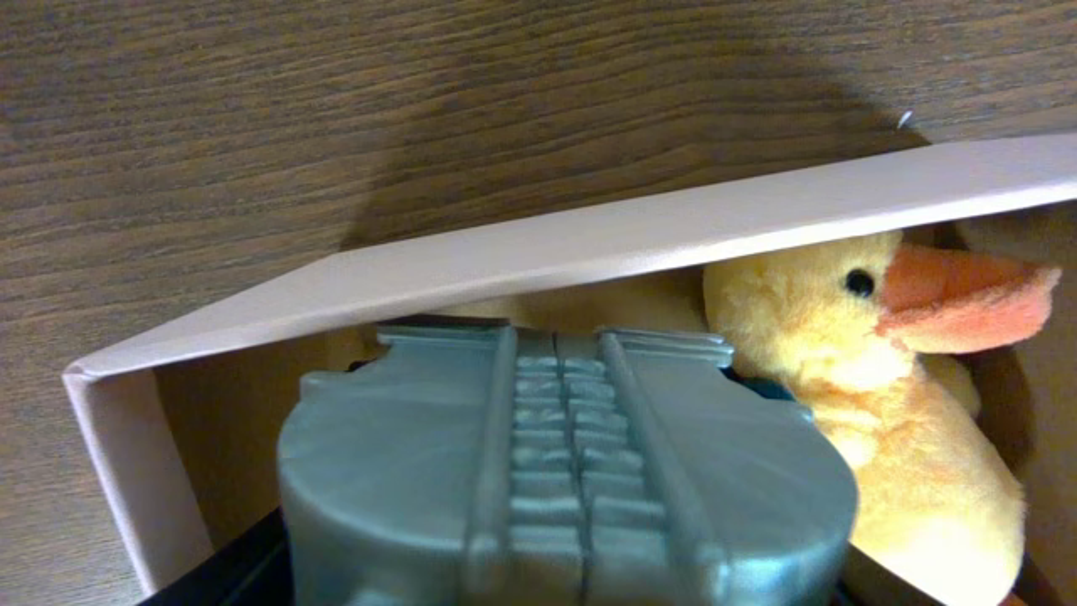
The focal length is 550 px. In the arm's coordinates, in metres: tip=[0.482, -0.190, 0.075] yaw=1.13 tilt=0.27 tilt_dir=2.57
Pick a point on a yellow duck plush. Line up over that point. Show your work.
Yellow duck plush: at (828, 310)
Spot straight below the gripper: (529, 362)
Offset right in the image ≈ 0.065 m
Offset up in the image ≈ 0.027 m
Image right, in the arm's axes = (cos(yaw), sin(yaw)) = (cos(1.13), sin(1.13)) = (0.427, 0.904)
Image up, in the arm's axes = (-sin(yaw), cos(yaw)) = (-0.904, 0.427)
Move = offset right × image right + offset up × image up = 0.065 × (0.427, 0.904) + 0.027 × (-0.904, 0.427) = (0.003, 0.070) m
New position = tip + move = (0.482, -0.190) + (0.003, 0.070) = (0.485, -0.120) m
Distance to move = √(0.003² + 0.070²) = 0.070 m
Lined up before moving (within 0.02 m)? 0.070 ≥ 0.02, so no
